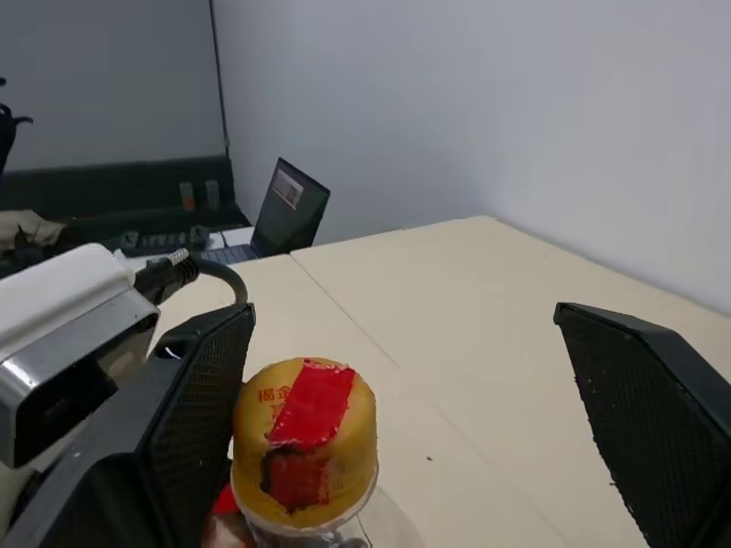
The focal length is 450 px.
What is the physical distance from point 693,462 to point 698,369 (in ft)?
0.045

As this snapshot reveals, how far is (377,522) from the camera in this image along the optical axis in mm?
291

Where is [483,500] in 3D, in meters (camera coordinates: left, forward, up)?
(-0.081, 0.305, -0.153)

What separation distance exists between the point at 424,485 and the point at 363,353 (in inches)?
6.40

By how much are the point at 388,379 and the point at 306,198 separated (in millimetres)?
539

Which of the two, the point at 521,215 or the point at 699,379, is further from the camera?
the point at 521,215

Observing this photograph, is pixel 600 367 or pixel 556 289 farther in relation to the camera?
pixel 556 289

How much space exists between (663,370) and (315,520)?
0.069 meters

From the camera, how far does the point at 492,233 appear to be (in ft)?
2.502

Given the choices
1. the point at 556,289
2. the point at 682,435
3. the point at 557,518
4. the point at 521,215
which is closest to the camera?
the point at 682,435

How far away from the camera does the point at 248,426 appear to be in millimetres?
83

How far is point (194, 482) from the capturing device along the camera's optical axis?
69 millimetres

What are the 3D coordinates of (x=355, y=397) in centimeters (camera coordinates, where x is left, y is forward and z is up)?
(0.2, 9.5, -2.6)

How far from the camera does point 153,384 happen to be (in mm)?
65

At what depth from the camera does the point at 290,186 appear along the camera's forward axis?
923 mm

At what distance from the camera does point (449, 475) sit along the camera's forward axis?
1.061 ft

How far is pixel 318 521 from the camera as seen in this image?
9.0 cm

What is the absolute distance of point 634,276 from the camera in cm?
62.9

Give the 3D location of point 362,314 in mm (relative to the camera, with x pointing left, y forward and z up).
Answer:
(1, 525, -46)

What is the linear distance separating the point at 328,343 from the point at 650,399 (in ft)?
1.361

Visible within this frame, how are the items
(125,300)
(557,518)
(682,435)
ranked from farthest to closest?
(557,518) > (125,300) > (682,435)

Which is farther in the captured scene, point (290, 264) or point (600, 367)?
point (290, 264)

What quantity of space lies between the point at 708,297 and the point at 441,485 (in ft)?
1.492
